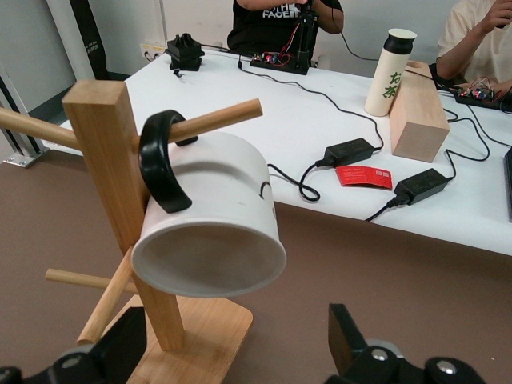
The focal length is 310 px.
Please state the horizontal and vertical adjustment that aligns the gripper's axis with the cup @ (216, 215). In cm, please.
Go 1.2 cm left and 5.1 cm up.
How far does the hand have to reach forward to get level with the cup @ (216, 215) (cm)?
The cup @ (216, 215): 0.6 cm.
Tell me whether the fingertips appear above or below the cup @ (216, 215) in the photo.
The fingertips appear below the cup @ (216, 215) in the photo.
